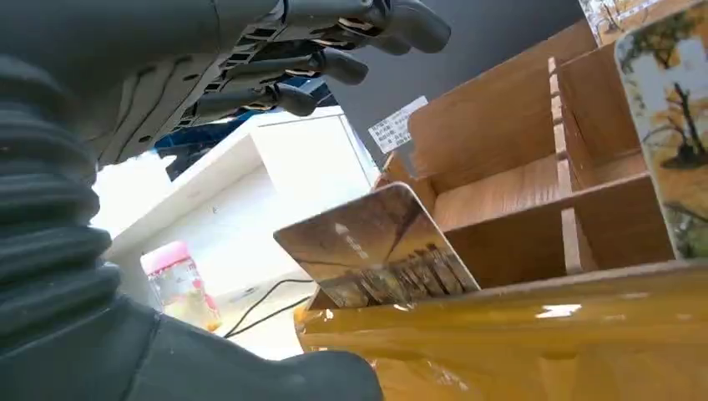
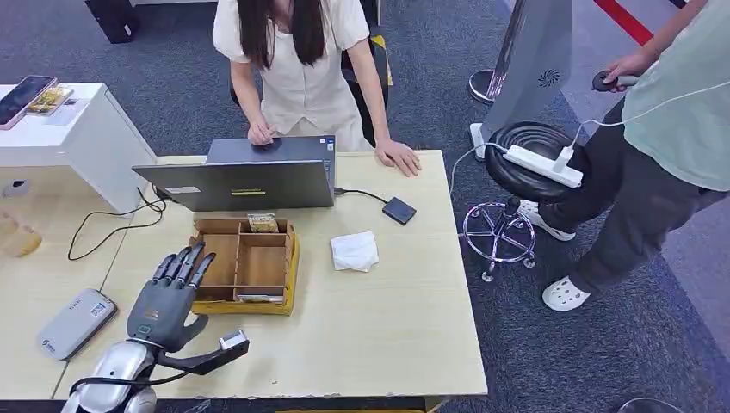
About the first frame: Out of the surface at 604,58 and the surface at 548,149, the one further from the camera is the surface at 548,149.
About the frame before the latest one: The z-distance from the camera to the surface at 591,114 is 17.5 centimeters.
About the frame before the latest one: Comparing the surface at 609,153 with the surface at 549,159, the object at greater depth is the surface at 549,159.
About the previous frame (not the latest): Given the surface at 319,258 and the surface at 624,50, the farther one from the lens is the surface at 319,258.
